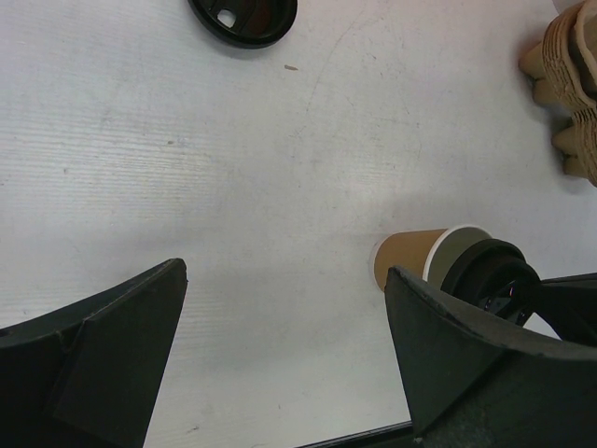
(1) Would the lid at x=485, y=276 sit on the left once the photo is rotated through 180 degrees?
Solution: yes
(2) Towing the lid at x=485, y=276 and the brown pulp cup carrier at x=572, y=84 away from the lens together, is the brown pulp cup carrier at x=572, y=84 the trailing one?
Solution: no
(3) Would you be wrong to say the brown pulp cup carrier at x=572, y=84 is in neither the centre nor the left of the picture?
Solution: no
